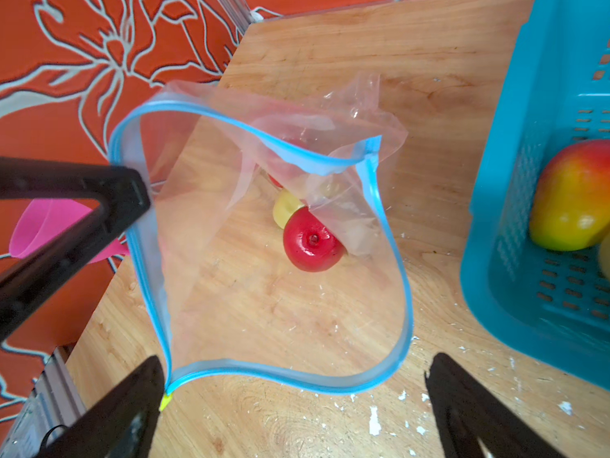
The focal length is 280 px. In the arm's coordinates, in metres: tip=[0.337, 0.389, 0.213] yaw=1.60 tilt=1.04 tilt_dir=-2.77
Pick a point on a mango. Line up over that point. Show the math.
Mango: pixel (586, 185)
Where the gripper would land: (403, 364)
Offset right in the image ≈ 0.151 m
Offset up in the image ≈ 0.104 m
Image right, in the arm's axes = (cos(yaw), sin(yaw)) = (cos(1.60), sin(1.60)) = (-0.029, 1.000)
Image up, in the arm's axes = (-sin(yaw), cos(yaw)) = (-1.000, -0.029)
Move = offset right * image right + offset up * image up = 0.151 * (-0.029, 1.000) + 0.104 * (-1.000, -0.029) = (-0.108, 0.148) m
Goal = tip + move = (0.337, 0.389) + (-0.108, 0.148) = (0.229, 0.537) m
Distance to move = sqrt((-0.108)^2 + 0.148^2) = 0.183 m
Already lined up (within 0.02 m)? 0.183 >= 0.02, so no
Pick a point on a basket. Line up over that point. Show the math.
Basket: pixel (603, 78)
Where the gripper would land: (403, 364)
Offset right in the image ≈ 0.204 m
Offset up in the image ≈ 0.202 m
Image right, in the arm's axes = (cos(yaw), sin(yaw)) = (cos(1.60), sin(1.60)) = (-0.029, 1.000)
Image up, in the arm's axes = (-sin(yaw), cos(yaw)) = (-1.000, -0.029)
Move = offset right * image right + offset up * image up = 0.204 * (-0.029, 1.000) + 0.202 * (-1.000, -0.029) = (-0.208, 0.198) m
Goal = tip + move = (0.337, 0.389) + (-0.208, 0.198) = (0.129, 0.587) m
Distance to move = sqrt((-0.208)^2 + 0.198^2) = 0.287 m
Already lined up (within 0.02 m)? 0.287 >= 0.02, so no
